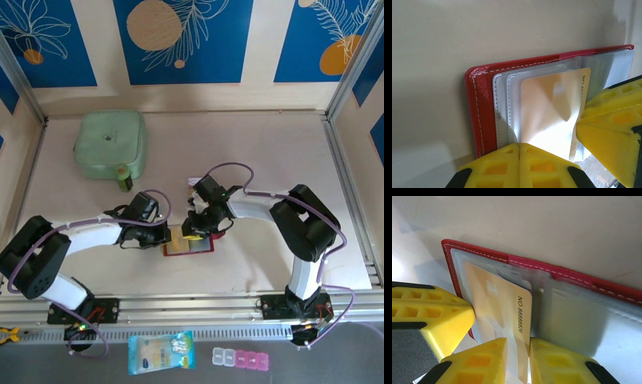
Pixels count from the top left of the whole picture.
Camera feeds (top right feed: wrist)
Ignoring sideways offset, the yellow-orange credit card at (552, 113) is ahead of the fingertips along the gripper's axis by 1.6 centimeters.
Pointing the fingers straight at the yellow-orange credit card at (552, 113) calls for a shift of 2.1 centimeters right and 1.6 centimeters up.
